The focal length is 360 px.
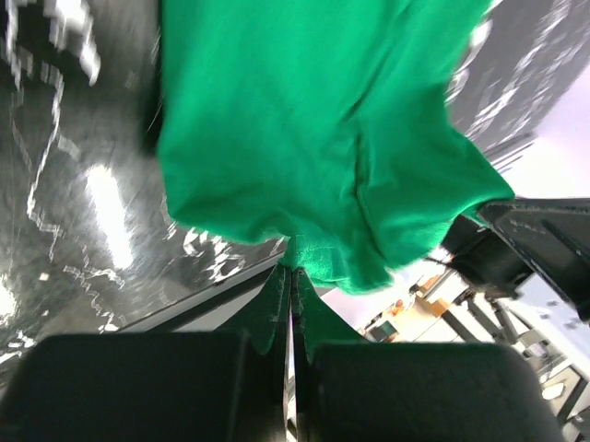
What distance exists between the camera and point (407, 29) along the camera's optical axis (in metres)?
0.204

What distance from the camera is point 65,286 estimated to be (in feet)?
0.591

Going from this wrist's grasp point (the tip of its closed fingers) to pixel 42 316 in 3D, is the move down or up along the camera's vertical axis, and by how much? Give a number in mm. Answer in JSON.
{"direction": "down", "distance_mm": 29}

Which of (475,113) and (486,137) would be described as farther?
(486,137)

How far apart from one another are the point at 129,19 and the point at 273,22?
59 millimetres

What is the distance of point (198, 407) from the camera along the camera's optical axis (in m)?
0.031

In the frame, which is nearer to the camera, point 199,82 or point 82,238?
point 199,82

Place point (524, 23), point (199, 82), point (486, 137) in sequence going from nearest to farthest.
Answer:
point (199, 82), point (524, 23), point (486, 137)

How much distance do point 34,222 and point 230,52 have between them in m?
0.105

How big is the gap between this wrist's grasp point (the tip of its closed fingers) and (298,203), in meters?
0.067

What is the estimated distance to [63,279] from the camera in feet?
0.575

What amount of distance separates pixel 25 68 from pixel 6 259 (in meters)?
0.084

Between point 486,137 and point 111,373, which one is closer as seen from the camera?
point 111,373

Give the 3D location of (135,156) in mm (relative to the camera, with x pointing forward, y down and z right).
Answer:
(151, -29, -68)

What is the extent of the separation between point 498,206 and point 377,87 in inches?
4.21

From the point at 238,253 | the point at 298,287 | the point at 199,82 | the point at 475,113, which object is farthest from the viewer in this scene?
the point at 475,113

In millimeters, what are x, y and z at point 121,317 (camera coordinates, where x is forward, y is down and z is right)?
(231, 60, -113)

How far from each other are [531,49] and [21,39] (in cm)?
40.6

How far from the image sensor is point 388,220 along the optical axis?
0.229 m

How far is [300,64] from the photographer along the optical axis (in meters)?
0.175

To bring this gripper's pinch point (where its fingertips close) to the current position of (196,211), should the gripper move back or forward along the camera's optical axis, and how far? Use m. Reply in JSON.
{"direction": "forward", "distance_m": 0.031}

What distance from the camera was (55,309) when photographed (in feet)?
0.613

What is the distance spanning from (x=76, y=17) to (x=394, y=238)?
0.191 m

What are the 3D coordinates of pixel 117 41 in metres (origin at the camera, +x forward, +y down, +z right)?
(0.116, -0.060, -0.058)

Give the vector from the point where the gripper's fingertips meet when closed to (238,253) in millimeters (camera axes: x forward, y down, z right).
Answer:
(119, 3, -41)

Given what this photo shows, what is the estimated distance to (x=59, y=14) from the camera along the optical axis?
10.2cm

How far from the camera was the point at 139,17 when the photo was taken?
11.5cm
